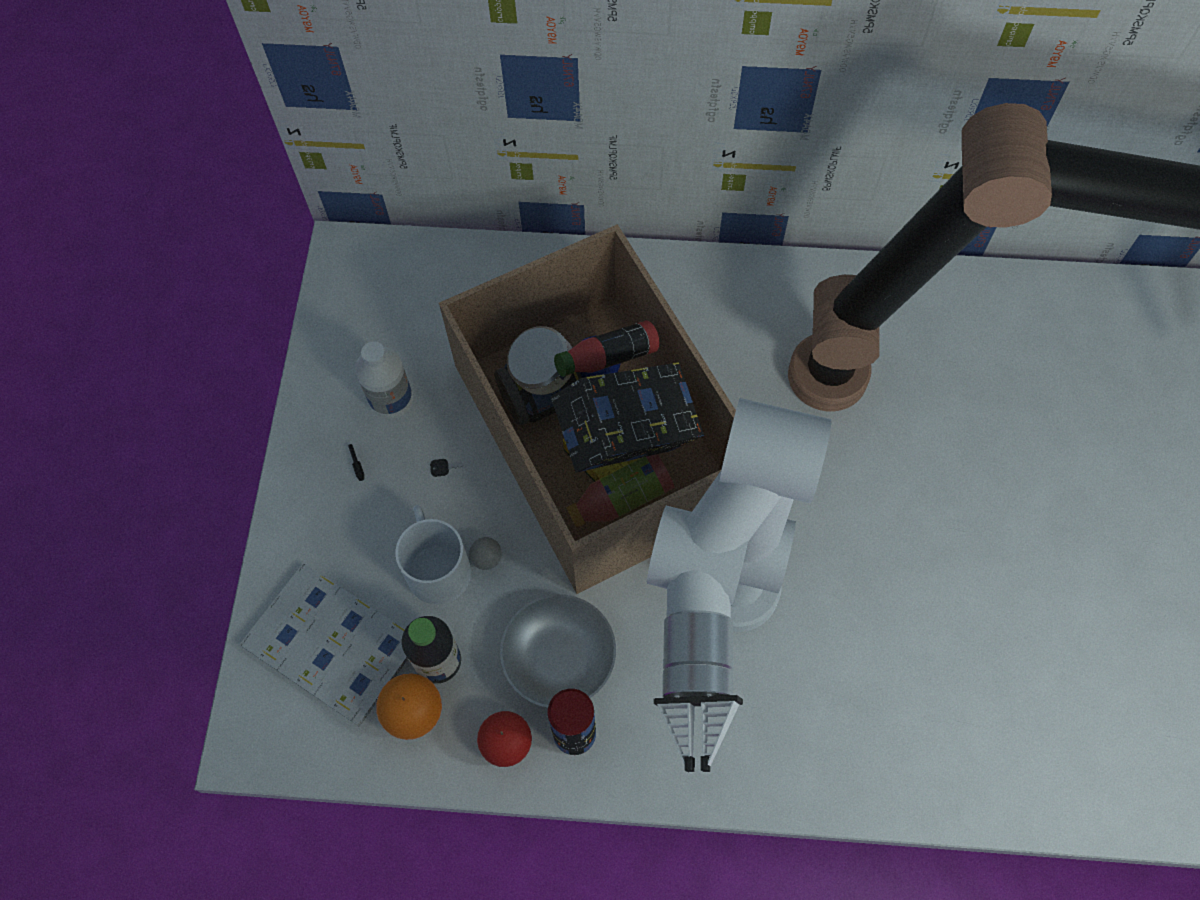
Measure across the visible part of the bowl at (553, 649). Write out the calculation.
True span ≈ 14.4 cm
Edges: (501, 660), (614, 637)
Span in the image = √((614 - 501)² + (660 - 637)²) = 115 px
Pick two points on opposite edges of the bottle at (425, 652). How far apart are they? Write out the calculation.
True span ≈ 5.6 cm
Edges: (410, 660), (453, 639)
Span in the image = √((453 - 410)² + (660 - 639)²) = 48 px
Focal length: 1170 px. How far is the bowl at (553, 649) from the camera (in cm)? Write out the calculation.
Depth = focal length · true span / span in the image = 1170 · 14.4 / 115 = 146.5 cm
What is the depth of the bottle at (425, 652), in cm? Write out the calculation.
Depth = focal length · true span / span in the image = 1170 · 5.6 / 48 = 136.5 cm
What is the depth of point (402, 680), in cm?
140.6
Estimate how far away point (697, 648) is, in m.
1.18
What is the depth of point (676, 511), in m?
1.24
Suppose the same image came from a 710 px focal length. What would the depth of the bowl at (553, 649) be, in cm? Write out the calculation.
Depth = focal length · true span / span in the image = 710 · 14.4 / 115 = 88.9 cm
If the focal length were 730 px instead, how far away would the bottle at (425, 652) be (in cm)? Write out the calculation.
Depth = focal length · true span / span in the image = 730 · 5.6 / 48 = 85.2 cm
